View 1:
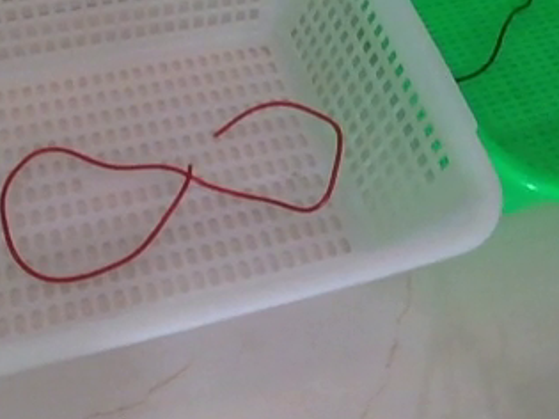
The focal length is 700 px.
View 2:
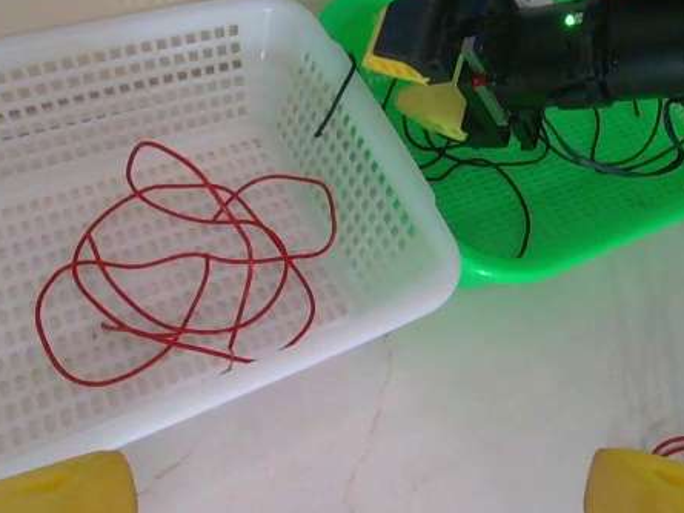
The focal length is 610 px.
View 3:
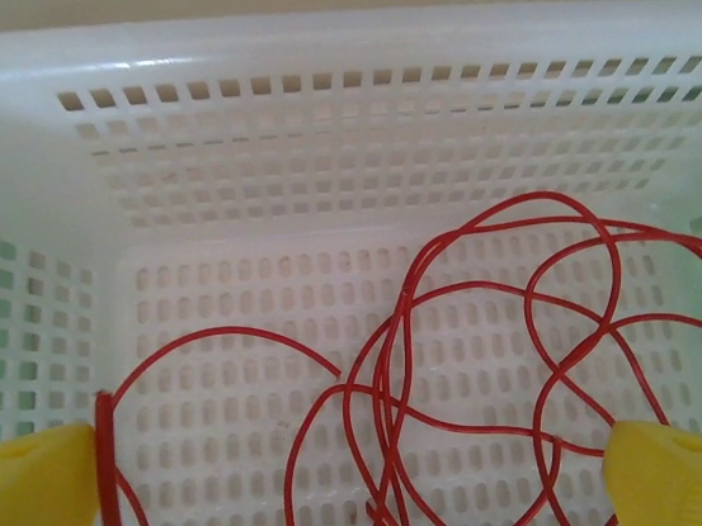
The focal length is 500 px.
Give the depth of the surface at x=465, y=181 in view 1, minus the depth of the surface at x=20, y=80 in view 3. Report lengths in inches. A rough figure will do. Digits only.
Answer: 8
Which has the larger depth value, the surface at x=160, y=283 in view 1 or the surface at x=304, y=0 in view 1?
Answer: surface at x=304, y=0 in view 1
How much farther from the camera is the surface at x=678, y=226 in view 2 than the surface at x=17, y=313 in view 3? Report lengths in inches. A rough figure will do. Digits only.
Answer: 14
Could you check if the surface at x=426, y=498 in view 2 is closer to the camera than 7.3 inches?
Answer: no
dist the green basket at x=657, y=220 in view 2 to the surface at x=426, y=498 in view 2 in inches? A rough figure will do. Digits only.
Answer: 9
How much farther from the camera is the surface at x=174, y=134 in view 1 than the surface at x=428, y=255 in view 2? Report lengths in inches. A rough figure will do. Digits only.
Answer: 4
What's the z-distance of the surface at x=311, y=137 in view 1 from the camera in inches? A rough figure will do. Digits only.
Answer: 19
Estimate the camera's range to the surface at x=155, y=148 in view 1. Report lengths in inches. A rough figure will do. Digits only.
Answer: 18
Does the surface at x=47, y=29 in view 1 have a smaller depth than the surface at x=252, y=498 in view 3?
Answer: no
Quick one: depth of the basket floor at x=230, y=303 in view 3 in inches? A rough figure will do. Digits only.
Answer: 9
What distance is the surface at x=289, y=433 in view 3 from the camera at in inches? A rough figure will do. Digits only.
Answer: 8
